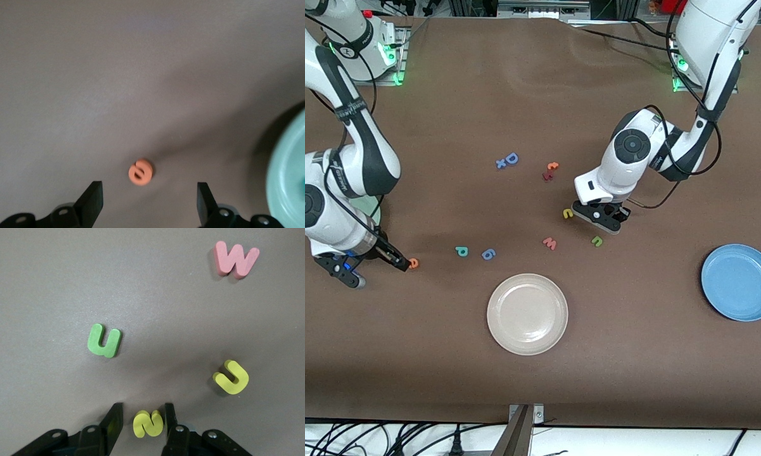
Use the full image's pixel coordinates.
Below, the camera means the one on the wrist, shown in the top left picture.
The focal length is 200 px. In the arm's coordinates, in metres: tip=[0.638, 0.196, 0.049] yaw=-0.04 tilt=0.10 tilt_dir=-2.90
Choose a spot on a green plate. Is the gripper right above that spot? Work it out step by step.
Green plate: pixel (295, 167)
Going straight down, the gripper lands at: (158, 165)
Gap right in the image ≈ 0.142 m
Gap up in the image ≈ 0.002 m
Image right, in the arm's axes = (cos(yaw), sin(yaw)) = (cos(-0.04), sin(-0.04)) = (0.999, -0.040)
Image up, in the arm's axes = (-sin(yaw), cos(yaw)) = (0.040, 0.999)
Move = gap right × image right + gap up × image up = 0.142 × (0.999, -0.040) + 0.002 × (0.040, 0.999) = (0.142, -0.004) m
Goal = tip + move = (0.638, 0.196) + (0.142, -0.004) = (0.780, 0.192) m
Length of the move = √(0.142² + (-0.004)²) = 0.142 m
Lined up (within 0.02 m)? 0.142 ≥ 0.02, so no
